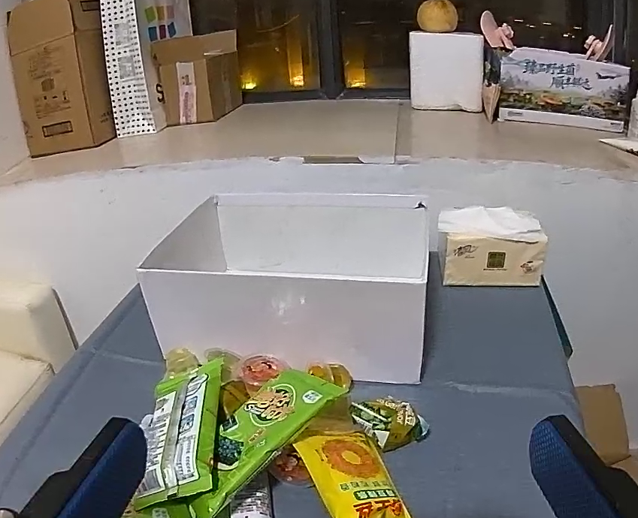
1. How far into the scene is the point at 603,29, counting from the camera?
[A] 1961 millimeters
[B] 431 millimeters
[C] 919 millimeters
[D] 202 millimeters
C
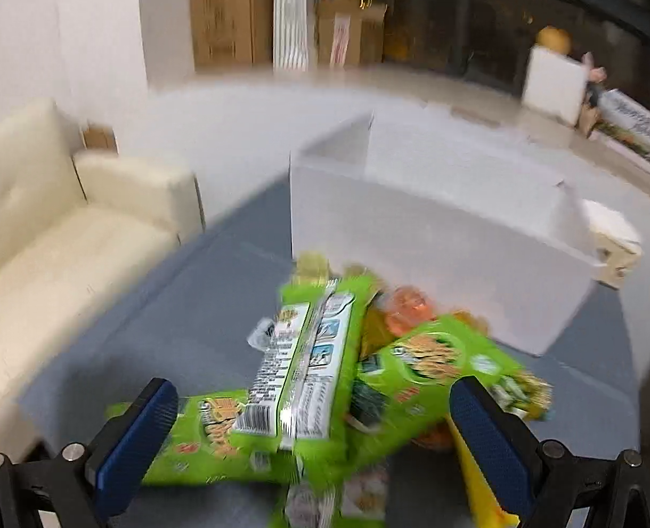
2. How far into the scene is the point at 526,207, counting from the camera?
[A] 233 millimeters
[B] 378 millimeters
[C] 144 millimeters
B
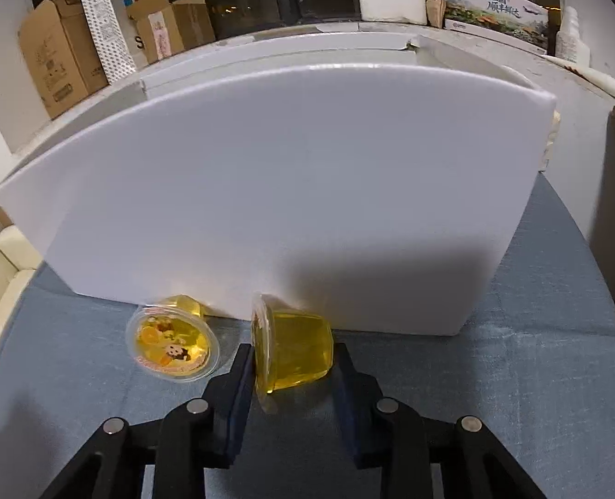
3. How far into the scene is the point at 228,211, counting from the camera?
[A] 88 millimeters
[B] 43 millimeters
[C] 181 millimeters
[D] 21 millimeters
A
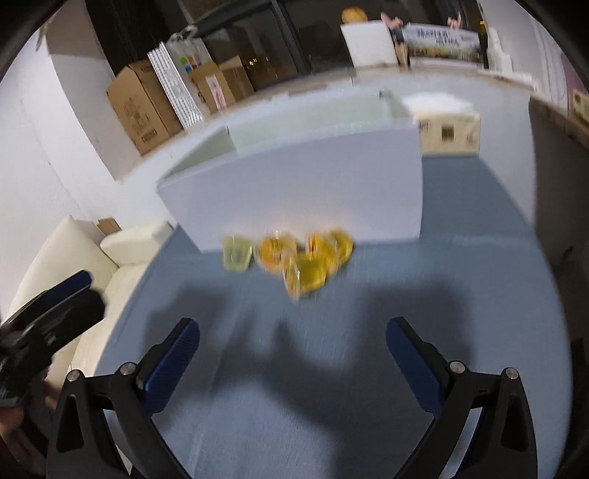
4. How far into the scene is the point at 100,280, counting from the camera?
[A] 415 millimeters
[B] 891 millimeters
B
